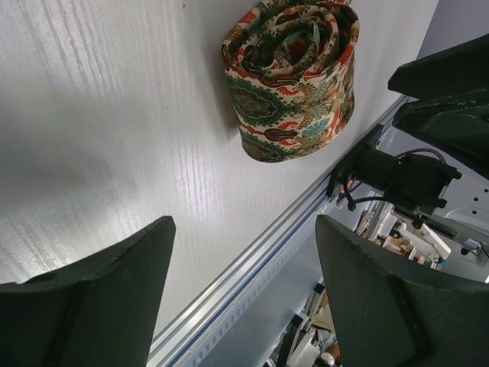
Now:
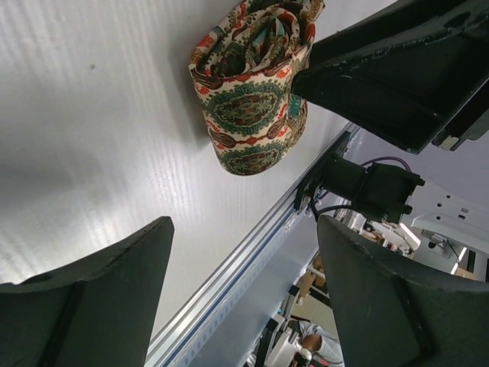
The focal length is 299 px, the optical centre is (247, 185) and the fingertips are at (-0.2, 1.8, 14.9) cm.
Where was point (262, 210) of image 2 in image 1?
[289, 199]
